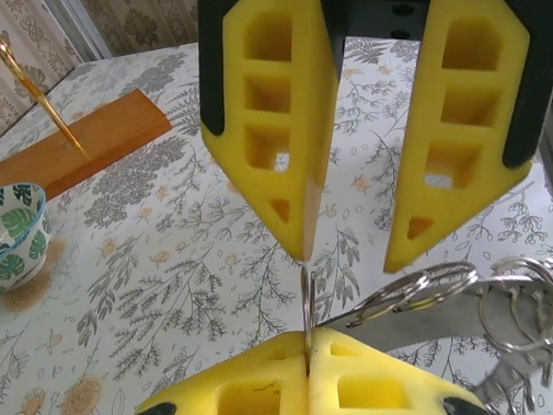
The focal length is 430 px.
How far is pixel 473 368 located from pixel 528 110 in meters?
0.197

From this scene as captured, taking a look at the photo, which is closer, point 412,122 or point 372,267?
point 412,122

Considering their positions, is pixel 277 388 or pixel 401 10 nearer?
pixel 277 388

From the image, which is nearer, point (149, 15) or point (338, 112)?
point (338, 112)

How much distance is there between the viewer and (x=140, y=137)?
51.2 cm

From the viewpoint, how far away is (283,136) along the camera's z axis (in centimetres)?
9.8

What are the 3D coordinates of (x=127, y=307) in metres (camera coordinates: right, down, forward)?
(-0.117, 0.078, 0.344)

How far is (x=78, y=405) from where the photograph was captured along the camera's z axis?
0.295m

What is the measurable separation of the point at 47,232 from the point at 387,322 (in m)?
0.360

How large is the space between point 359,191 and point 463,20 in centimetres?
27.9

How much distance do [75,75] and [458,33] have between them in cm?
81.2

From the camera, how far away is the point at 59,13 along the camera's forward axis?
763 mm

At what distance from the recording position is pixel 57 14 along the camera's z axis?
2.510 feet

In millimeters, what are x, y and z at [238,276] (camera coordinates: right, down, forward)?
(-29, 53, 332)

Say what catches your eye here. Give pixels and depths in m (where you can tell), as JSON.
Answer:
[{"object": "keyring", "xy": [307, 299]}, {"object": "silvery blade", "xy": [424, 320], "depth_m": 0.127}]

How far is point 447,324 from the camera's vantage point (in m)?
0.127

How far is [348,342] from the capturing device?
83mm

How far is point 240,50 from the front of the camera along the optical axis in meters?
0.092
